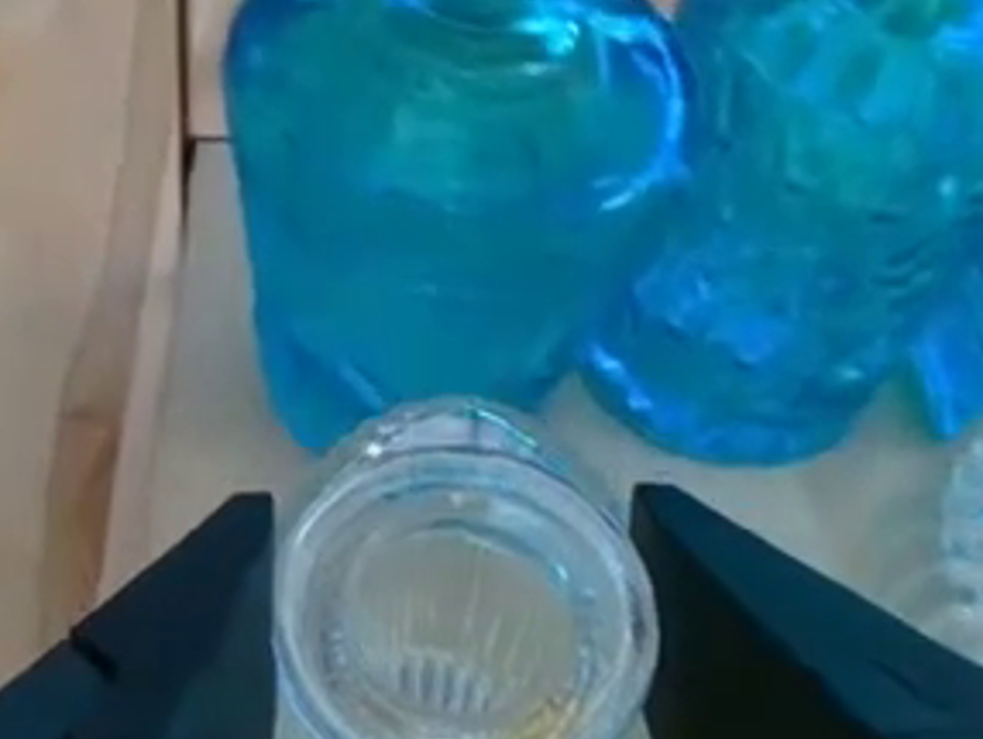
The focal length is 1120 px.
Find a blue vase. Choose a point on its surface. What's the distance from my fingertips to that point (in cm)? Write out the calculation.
Where the fingertips would meet: pixel (456, 542), depth: about 10.9 cm
Blue vase: pixel (451, 60), depth: about 15.0 cm
Forward = object depth - fingertip depth = 15.0 - 10.9 = 4.1 cm
Right of the fingertips: about 0.3 cm
Down from the fingertips: about -5.8 cm
Straight-line distance = sqrt(forward^2 + right^2 + down^2) = sqrt(4.1^2 + 0.3^2 + (-5.8)^2) = 7.1 cm
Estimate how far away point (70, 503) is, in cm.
24.8
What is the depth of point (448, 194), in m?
0.154
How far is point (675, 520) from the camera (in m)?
0.095
